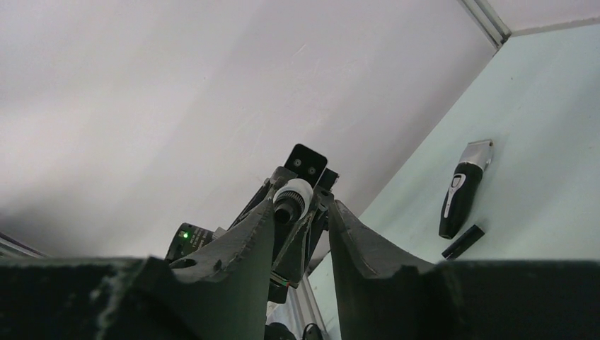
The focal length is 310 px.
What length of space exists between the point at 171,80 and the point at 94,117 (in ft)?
0.56

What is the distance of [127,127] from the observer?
24.43 inches

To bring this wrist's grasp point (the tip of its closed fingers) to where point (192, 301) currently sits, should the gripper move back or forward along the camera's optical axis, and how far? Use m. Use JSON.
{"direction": "back", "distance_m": 0.107}

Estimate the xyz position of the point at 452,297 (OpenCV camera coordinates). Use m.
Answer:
(0.016, 0.013, 0.032)

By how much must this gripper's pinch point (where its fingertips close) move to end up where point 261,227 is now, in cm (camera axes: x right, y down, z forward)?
(-1.4, 0.2, -4.4)

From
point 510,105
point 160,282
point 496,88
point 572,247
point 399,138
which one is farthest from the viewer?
point 399,138

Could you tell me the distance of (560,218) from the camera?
365mm

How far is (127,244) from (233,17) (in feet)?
1.80

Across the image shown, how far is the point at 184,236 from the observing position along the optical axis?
0.30 m

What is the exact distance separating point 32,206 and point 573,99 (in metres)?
1.00

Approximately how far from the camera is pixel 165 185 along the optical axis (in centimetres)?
67.0

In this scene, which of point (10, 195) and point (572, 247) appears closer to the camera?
point (572, 247)

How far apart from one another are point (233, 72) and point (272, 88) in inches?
3.39

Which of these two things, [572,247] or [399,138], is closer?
[572,247]

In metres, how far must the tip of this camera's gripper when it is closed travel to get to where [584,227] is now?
0.38

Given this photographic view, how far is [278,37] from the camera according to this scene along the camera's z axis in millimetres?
626

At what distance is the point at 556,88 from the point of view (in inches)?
18.96

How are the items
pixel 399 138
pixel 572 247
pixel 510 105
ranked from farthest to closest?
pixel 399 138 > pixel 510 105 > pixel 572 247

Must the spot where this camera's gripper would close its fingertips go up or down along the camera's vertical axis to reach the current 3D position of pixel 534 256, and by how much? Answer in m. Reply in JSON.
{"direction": "down", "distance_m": 0.086}

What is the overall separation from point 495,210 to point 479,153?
0.10 meters

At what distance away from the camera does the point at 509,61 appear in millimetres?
608

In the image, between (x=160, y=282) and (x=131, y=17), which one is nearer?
(x=160, y=282)

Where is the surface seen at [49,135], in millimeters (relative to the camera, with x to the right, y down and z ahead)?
(-502, -71, 597)

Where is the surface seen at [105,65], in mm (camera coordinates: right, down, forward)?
(-380, -203, 579)

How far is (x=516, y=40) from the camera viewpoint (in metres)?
0.63

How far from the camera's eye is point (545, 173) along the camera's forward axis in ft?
1.35

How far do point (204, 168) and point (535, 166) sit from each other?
603mm
